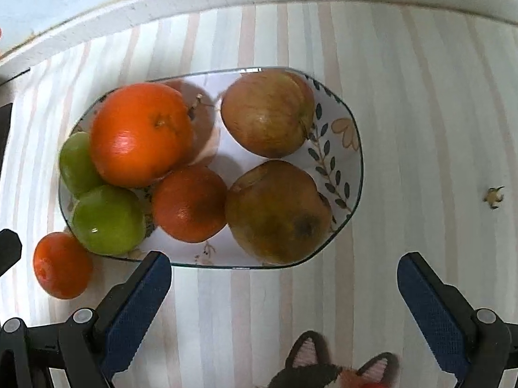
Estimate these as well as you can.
Query: What is the Euclidean distance between the brownish fruit at (278, 218) and the plate at (330, 156)?
Result: 0.082 m
Query: Width of the brownish fruit at (278, 218) please.
Result: 0.058 m
Query: Between the brownish fruit at (278, 218) and the plate at (330, 156), what's closest to the camera?
Result: the brownish fruit
